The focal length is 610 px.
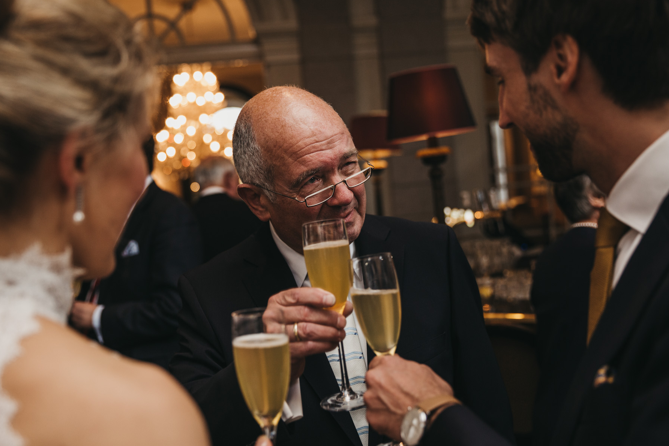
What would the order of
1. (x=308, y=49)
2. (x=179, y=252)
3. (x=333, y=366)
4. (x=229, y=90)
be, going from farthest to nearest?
(x=229, y=90), (x=308, y=49), (x=179, y=252), (x=333, y=366)

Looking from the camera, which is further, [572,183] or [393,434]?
[572,183]

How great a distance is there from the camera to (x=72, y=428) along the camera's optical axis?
0.70 meters

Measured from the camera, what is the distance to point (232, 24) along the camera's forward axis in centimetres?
800

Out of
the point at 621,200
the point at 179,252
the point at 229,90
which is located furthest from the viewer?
the point at 229,90

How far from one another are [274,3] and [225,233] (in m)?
5.07

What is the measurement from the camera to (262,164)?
1.80 m

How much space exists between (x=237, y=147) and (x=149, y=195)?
3.15ft

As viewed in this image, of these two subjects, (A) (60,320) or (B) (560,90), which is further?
(B) (560,90)

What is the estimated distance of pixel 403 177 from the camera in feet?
24.9

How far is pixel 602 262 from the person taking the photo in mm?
1104

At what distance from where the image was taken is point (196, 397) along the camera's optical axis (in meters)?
1.48

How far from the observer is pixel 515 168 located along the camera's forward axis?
8.35m

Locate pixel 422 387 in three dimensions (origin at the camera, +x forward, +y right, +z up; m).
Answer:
(1.15, 0.17, -0.31)

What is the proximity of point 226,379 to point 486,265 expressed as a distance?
2656mm

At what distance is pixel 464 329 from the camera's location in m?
1.70

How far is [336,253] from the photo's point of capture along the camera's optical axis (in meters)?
1.32

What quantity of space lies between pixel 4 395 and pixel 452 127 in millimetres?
3074

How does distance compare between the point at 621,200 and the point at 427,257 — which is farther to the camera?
the point at 427,257

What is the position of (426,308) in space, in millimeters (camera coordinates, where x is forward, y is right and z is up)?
(1678, 253, -234)

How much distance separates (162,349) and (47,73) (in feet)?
6.87

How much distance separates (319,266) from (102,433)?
68 centimetres

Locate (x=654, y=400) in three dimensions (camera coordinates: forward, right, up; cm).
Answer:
(82, 44, -24)
